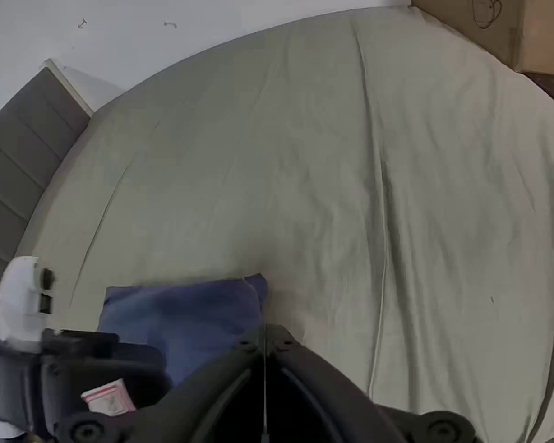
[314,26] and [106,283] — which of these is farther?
[314,26]

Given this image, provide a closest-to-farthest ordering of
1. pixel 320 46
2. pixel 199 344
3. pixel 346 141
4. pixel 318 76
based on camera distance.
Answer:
pixel 199 344, pixel 346 141, pixel 318 76, pixel 320 46

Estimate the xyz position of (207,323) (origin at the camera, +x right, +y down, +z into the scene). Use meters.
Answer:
(-0.070, 0.105, 0.242)

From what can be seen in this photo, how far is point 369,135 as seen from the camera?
0.336m

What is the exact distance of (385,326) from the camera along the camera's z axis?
208mm

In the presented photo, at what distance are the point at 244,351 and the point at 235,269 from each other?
207 millimetres

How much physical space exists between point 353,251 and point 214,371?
0.212 metres

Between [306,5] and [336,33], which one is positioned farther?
[306,5]

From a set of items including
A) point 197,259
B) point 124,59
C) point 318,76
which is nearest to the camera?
point 197,259

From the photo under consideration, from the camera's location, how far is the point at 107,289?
0.982ft

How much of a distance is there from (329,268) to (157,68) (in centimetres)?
109.3

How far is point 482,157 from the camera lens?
0.265m

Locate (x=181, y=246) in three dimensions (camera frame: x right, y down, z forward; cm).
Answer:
(-12.8, 3.3, 32.8)

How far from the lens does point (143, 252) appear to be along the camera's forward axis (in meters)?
0.344

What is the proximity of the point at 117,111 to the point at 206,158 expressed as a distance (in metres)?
0.688

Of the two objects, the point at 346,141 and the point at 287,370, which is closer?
the point at 287,370

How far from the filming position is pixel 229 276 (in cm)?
28.3

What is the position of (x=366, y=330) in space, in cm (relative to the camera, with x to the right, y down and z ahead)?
(8.2, 9.9, 21.2)

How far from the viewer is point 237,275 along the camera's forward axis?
281mm

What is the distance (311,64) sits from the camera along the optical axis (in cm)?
50.0

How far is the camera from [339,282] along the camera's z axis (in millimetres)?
245

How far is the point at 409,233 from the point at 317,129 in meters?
0.211

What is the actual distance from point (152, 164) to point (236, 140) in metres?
0.189
